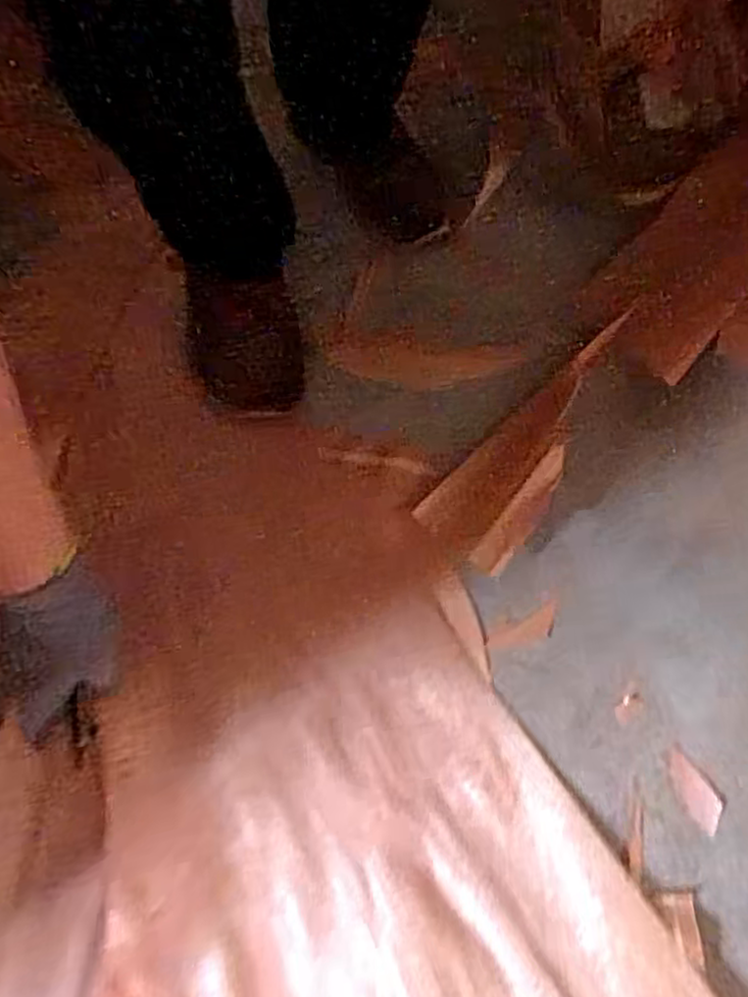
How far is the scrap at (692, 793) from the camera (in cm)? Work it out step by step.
Edge pixels: (667, 755), (720, 823)
Physical span ~ 6.5 cm
Span in the image = sqrt((720 - 667)**2 + (823 - 755)**2) = 86 px
Focal length ~ 710 px
Depth = focal length * physical span / span in the image = 710 * 6.5 / 86 = 53.7 cm
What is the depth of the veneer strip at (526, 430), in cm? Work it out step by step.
Edge pixels: (629, 307), (440, 558)
Physical span ~ 28.6 cm
Span in the image = sqrt((629 - 440)**2 + (558 - 307)**2) = 314 px
Depth = focal length * physical span / span in the image = 710 * 28.6 / 314 = 64.7 cm
